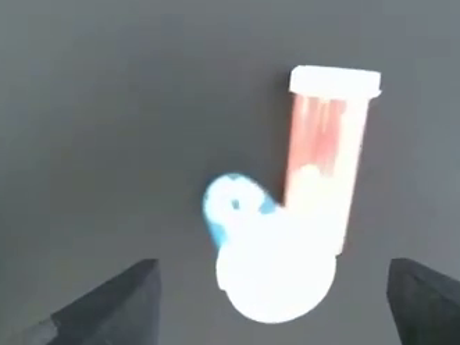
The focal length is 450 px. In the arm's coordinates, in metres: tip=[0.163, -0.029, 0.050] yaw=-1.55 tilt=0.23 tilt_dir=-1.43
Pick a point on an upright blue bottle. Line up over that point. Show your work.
Upright blue bottle: pixel (263, 248)
Where the gripper would land: (273, 280)
Offset right in the image ≈ -0.004 m
Offset up in the image ≈ 0.010 m
Image right, in the arm's axes = (cos(yaw), sin(yaw)) = (cos(-1.55), sin(-1.55)) = (0.021, -1.000)
Image up, in the arm's axes = (-sin(yaw), cos(yaw)) = (1.000, 0.021)
Move = offset right * image right + offset up * image up = -0.004 * (0.021, -1.000) + 0.010 * (1.000, 0.021) = (0.010, 0.004) m
New position = tip + move = (0.163, -0.029) + (0.010, 0.004) = (0.173, -0.025) m
Distance to move = sqrt(0.010^2 + 0.004^2) = 0.011 m
Lined up to begin with (within 0.02 m)? 0.011 < 0.02, so yes
